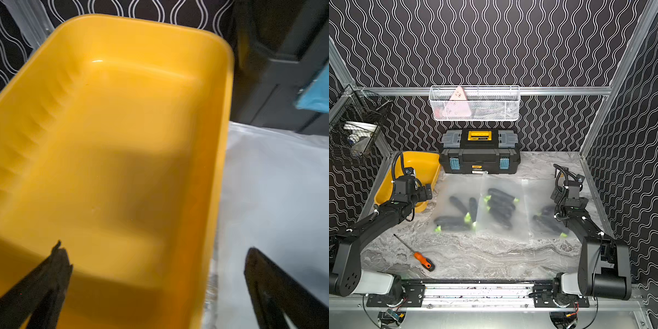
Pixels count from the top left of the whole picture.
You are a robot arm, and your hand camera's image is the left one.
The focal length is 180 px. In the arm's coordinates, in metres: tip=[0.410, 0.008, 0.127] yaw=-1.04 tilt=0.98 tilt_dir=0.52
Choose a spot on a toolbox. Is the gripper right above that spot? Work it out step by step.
Toolbox: pixel (277, 71)
Spot straight below the gripper: (156, 262)
Error right in the image ≈ 0.110 m
Error up in the image ≈ 0.143 m
Image right, in the arm's axes = (cos(yaw), sin(yaw)) = (cos(-1.04), sin(-1.04)) = (0.506, -0.862)
Image up, in the arm's axes = (-sin(yaw), cos(yaw)) = (0.862, 0.506)
Move = error right × image right + error up × image up = 0.110 × (0.506, -0.862) + 0.143 × (0.862, 0.506) = (0.179, -0.022) m
Goal = tip + move = (0.410, 0.008) + (0.179, -0.022) = (0.589, -0.014) m
Length of the move = √(0.179² + (-0.022)²) = 0.180 m
Lined up (within 0.02 m)? 0.180 ≥ 0.02, so no
